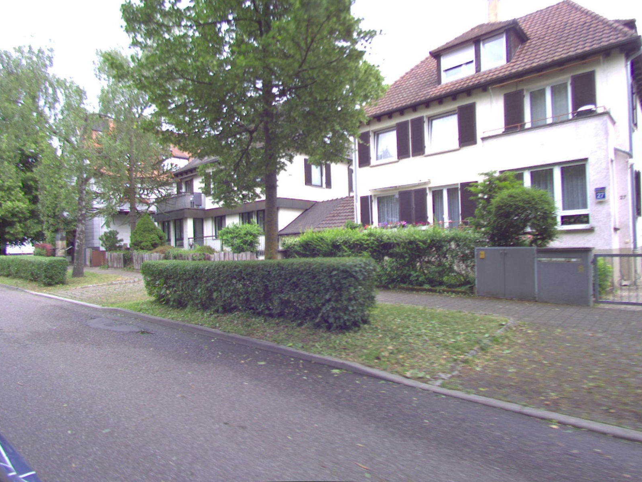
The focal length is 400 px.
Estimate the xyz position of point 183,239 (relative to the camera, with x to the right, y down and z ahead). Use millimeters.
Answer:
(-8895, -128, 25664)

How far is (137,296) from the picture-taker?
471 inches

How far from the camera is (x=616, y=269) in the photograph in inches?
338

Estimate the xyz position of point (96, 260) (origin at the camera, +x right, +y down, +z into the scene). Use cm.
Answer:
(-1522, 131, 2685)

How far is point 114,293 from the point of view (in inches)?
517

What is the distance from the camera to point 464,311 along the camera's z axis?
7675 millimetres

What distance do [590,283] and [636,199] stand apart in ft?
19.5

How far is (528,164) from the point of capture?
40.2 feet

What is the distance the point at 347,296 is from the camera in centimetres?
601

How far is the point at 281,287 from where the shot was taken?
21.6 feet

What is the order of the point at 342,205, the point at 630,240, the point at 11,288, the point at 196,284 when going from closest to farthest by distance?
1. the point at 196,284
2. the point at 630,240
3. the point at 11,288
4. the point at 342,205

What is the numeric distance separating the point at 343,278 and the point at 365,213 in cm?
1236

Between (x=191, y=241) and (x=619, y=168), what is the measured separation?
2197cm

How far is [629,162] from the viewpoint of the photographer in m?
11.7

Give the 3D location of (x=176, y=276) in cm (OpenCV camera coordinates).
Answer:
(-311, 75, 853)

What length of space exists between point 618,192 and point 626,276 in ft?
17.9

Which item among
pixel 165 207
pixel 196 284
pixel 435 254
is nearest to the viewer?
pixel 196 284

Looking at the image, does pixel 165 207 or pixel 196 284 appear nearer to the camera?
pixel 196 284

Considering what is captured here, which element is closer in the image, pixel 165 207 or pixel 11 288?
pixel 11 288

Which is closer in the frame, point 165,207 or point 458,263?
point 458,263

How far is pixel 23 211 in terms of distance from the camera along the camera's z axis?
77.6ft

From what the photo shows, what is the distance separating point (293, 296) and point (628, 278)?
6333mm

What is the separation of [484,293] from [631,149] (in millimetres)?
7021
